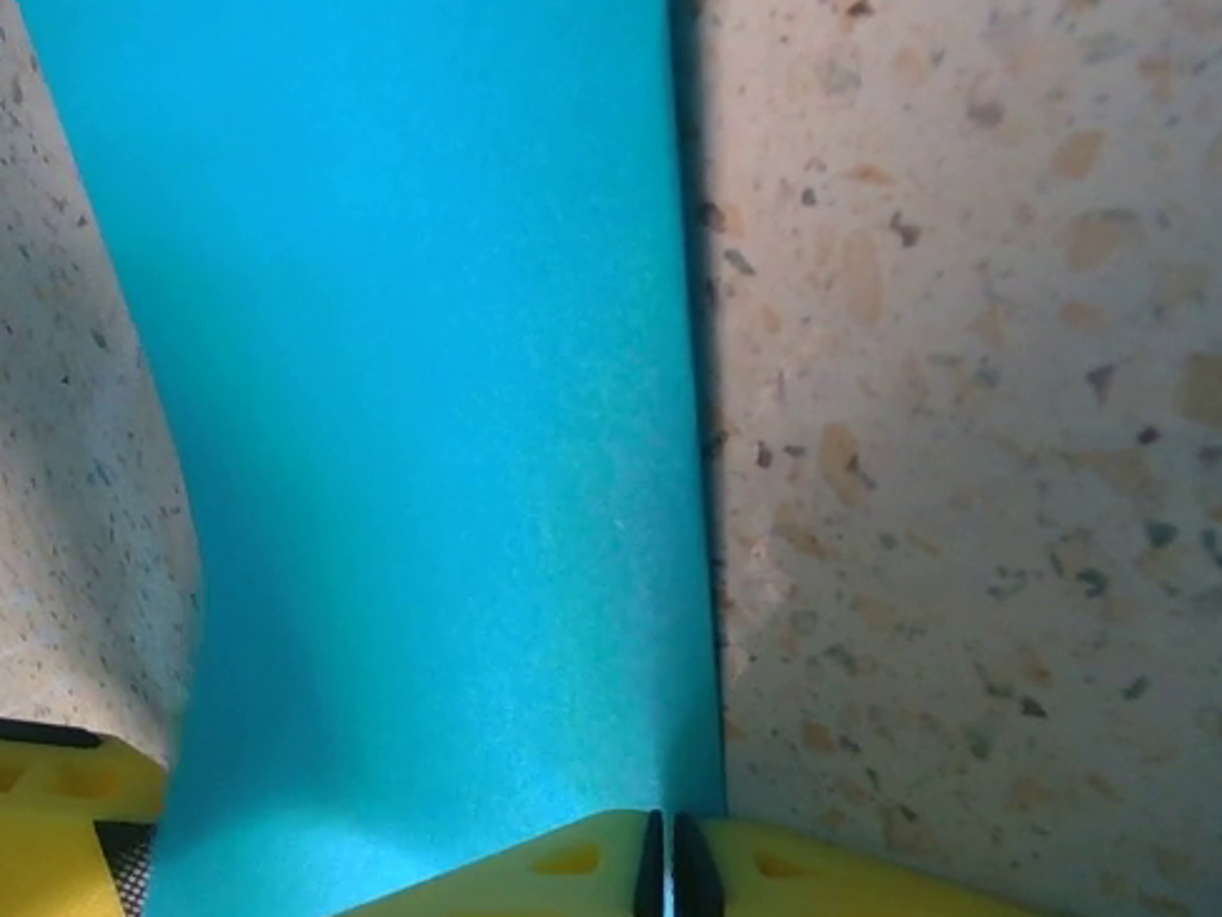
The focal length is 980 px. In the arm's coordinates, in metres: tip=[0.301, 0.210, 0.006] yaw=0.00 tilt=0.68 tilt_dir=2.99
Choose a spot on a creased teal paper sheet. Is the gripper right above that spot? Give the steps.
Creased teal paper sheet: pixel (369, 113)
Going straight down, the gripper lands at: (679, 857)
Gap right in the picture ≈ -0.033 m
Gap up in the picture ≈ 0.066 m
Picture right, in the arm's axes = (cos(yaw), sin(yaw)) = (cos(0.00), sin(0.00)) = (1.000, 0.000)
Picture up, in the arm's axes = (-sin(yaw), cos(yaw)) = (0.000, 1.000)
Move = gap right × picture right + gap up × picture up = -0.033 × (1.000, 0.000) + 0.066 × (0.000, 1.000) = (-0.033, 0.066) m
Target = tip + move = (0.301, 0.210) + (-0.033, 0.066) = (0.268, 0.276) m
Distance to move = √((-0.033)² + 0.066²) = 0.074 m
Lined up (within 0.02 m)? 0.074 ≥ 0.02, so no
